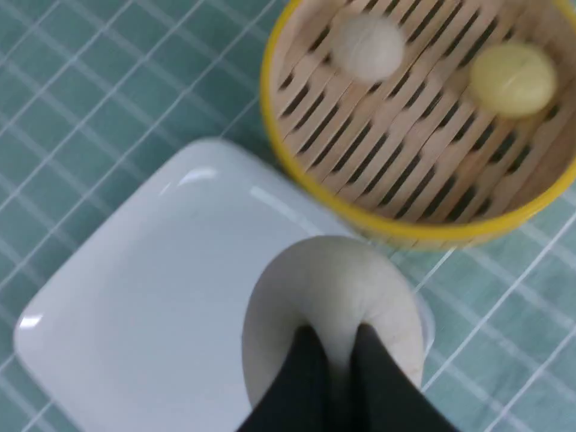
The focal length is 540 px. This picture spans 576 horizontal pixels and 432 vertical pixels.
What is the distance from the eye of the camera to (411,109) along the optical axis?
389mm

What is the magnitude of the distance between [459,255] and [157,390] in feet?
0.783

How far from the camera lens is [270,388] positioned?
3.48 inches

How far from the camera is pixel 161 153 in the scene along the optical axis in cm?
44.4

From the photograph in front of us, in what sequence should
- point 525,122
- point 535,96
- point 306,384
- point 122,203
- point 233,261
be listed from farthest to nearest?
point 122,203
point 233,261
point 525,122
point 535,96
point 306,384

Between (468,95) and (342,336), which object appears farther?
(468,95)

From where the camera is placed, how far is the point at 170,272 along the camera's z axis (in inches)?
16.35

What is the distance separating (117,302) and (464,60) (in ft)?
1.030

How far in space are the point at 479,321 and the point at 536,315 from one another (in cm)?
3.8

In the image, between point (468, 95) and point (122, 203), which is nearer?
point (468, 95)

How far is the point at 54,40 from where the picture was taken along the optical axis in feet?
1.592

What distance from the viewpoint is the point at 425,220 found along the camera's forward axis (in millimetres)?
366

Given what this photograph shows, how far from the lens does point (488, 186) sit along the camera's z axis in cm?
36.4

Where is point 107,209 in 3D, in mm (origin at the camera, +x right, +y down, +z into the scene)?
(-143, -5, 441)

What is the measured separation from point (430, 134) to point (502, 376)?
173 millimetres

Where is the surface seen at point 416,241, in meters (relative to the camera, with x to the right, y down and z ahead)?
(0.082, 0.016, 0.345)

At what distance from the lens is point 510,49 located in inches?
14.05

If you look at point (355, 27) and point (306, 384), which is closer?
point (306, 384)

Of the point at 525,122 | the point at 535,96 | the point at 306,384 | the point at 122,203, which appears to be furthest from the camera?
the point at 122,203

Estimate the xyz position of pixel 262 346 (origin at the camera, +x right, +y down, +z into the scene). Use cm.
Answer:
(-0.6, 3.1, 12.8)

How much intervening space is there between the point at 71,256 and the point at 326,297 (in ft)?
1.171

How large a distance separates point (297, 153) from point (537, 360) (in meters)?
0.219

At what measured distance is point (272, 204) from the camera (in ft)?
1.330
